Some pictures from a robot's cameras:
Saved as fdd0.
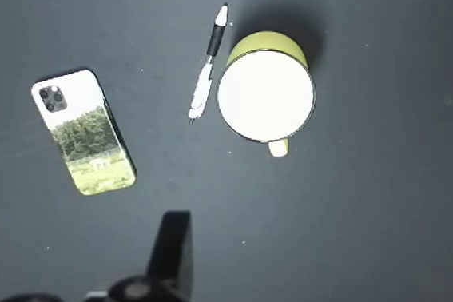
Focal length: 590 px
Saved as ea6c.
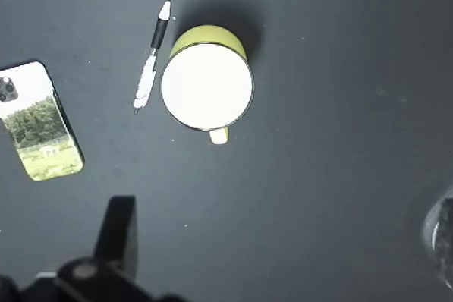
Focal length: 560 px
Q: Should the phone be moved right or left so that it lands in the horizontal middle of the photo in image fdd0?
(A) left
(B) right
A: (B)
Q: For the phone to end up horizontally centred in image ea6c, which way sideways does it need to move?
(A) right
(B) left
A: (A)
